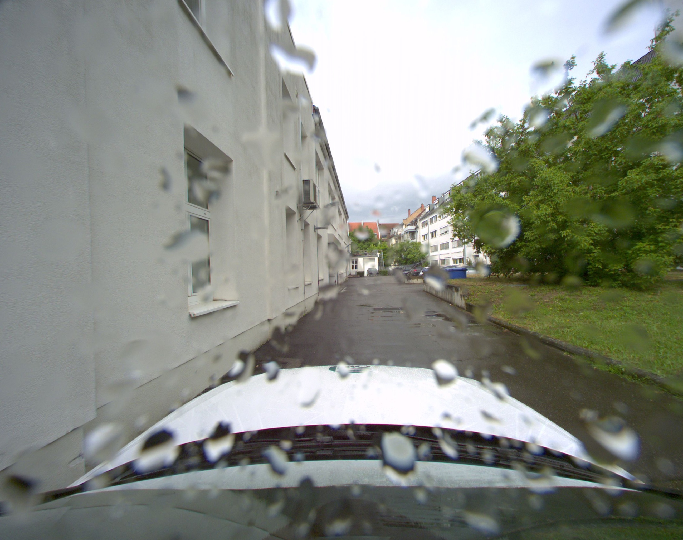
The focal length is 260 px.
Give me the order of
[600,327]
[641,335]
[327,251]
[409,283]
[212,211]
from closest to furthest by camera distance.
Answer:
1. [212,211]
2. [641,335]
3. [600,327]
4. [327,251]
5. [409,283]

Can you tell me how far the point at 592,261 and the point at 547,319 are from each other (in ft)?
11.7

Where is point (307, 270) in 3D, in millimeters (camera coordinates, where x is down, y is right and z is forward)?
(82, -1534, 10128)

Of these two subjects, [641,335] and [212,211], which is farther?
[641,335]

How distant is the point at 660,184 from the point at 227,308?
11.7 m

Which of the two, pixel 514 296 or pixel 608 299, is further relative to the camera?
pixel 514 296

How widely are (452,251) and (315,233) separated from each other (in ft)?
133

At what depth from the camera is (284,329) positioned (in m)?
6.18

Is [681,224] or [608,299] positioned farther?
[681,224]

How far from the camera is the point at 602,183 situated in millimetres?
8036

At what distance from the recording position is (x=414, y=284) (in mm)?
21384

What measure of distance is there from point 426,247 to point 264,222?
5793cm

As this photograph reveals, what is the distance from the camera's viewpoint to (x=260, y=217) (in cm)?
525

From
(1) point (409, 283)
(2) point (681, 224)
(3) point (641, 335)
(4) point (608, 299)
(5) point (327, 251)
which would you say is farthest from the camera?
(1) point (409, 283)

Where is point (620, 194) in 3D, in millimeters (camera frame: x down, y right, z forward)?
(-2036, 7657, 7130)

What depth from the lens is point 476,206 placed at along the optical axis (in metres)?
11.1

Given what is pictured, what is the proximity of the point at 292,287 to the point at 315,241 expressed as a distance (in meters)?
4.47

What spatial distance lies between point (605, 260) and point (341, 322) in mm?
8281

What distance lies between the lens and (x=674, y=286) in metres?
7.36

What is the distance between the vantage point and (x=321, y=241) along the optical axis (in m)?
14.1

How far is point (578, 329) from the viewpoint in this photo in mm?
5263

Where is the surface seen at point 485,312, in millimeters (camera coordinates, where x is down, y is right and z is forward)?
(1356, 4310, 7902)

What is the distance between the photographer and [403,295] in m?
13.7
